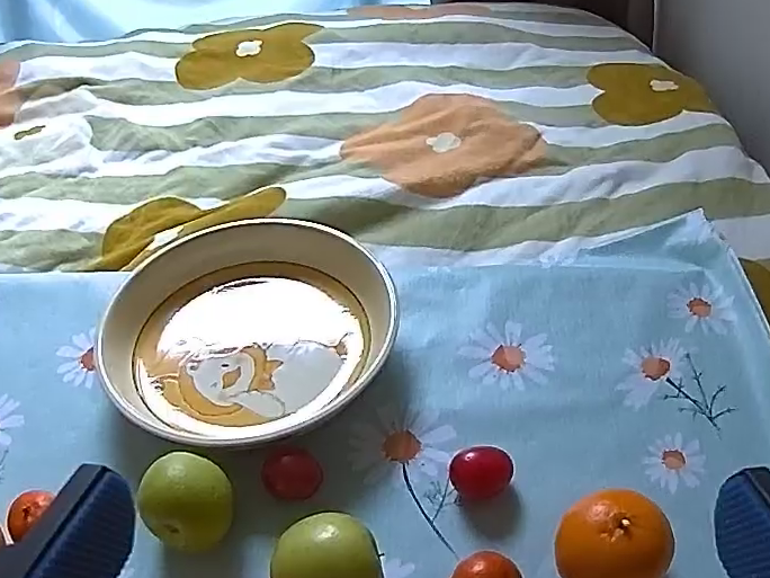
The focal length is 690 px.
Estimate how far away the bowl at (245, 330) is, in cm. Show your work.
True size: about 20.1 cm
Opposite edges: (98, 371), (394, 293)
Size in pixels = sqrt((394 - 98)^2 + (371 - 293)^2) = 306 px
Distance = focal length * true size / size in pixels = 690 * 20.1 / 306 = 45.3 cm
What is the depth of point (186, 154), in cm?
99.1
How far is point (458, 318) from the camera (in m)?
0.477
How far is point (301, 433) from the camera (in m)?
0.369
